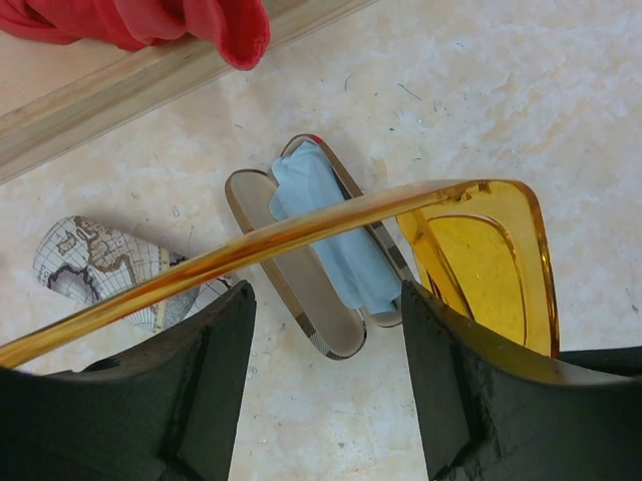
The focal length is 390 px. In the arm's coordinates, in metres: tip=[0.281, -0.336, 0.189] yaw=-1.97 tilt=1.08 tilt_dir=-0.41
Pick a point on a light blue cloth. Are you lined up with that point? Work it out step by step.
Light blue cloth: pixel (362, 276)
Going straight down, the gripper lands at: (329, 307)
Gap right in the picture: about 0.025 m
Gap up in the picture: about 0.021 m
Picture right, in the arm's axes = (cos(yaw), sin(yaw)) = (cos(-1.97), sin(-1.97)) = (-0.389, -0.921)
Picture up, in the arm's axes = (-sin(yaw), cos(yaw)) = (0.921, -0.389)
Move = gap right * picture right + gap up * picture up = 0.025 * (-0.389, -0.921) + 0.021 * (0.921, -0.389) = (0.010, -0.031) m
New position = tip + move = (0.281, -0.336) + (0.010, -0.031) = (0.291, -0.367) m
Length of the move = sqrt(0.010^2 + (-0.031)^2) = 0.033 m
Lined up (within 0.02 m)? 0.033 >= 0.02, so no
